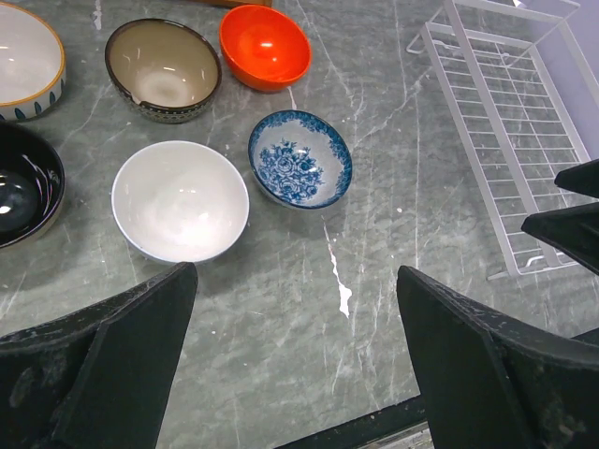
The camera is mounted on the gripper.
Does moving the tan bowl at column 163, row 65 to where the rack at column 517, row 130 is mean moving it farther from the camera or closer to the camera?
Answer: farther
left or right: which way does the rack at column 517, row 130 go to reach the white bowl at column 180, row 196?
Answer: left
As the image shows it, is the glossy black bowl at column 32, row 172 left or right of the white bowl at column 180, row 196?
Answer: left
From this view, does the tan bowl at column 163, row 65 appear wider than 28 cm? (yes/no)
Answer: no
